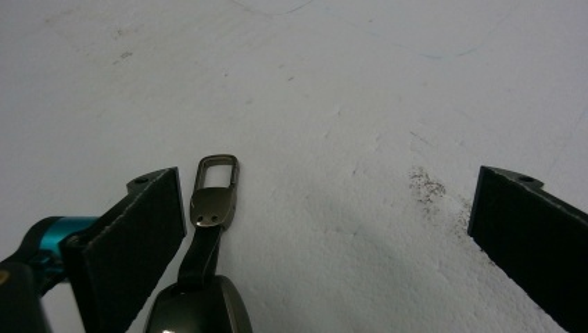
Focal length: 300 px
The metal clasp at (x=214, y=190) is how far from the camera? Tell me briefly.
Roughly 14.7 centimeters.

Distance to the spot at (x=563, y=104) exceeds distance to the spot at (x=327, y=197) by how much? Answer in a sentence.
The spot at (x=563, y=104) sits 2.6 centimeters further back.

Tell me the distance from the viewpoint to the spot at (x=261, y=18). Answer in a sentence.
That's 24.0 centimeters.

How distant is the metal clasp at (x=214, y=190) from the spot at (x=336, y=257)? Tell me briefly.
approx 6.6 centimeters

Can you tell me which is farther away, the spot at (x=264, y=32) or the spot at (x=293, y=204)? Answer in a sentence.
It's the spot at (x=264, y=32).

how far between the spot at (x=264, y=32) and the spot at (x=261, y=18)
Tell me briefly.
Approximately 2.0 centimeters.

